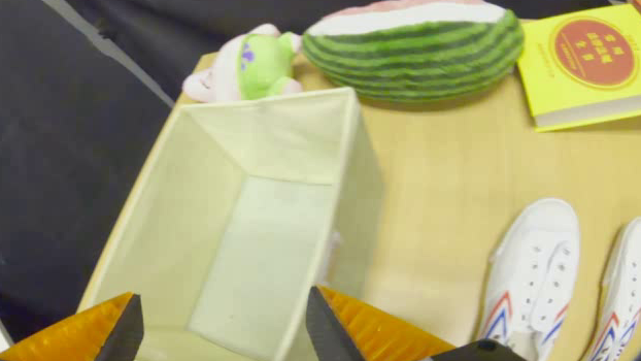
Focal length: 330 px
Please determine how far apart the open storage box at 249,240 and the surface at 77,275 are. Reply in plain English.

Just about 33 in.

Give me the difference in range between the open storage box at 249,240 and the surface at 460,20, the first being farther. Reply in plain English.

The open storage box at 249,240 sits 3 in further back.

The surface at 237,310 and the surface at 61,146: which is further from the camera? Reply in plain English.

Farther: the surface at 61,146

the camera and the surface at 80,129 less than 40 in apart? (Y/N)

Y

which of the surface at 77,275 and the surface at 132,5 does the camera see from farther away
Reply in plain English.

The farther one is the surface at 77,275.

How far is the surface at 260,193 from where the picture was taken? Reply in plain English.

Somewhere near 16 in.

